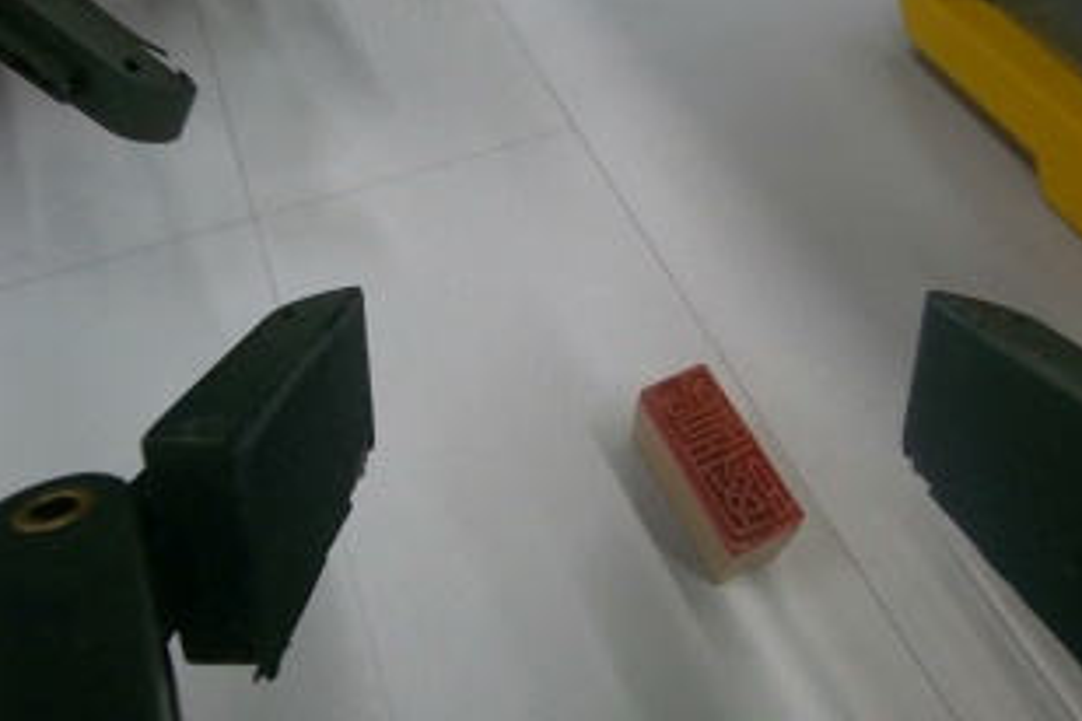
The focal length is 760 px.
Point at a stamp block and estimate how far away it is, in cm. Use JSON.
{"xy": [716, 470], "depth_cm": 14.0}
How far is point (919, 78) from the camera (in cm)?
24.2
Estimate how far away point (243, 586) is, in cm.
6.7
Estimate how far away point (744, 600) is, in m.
0.148
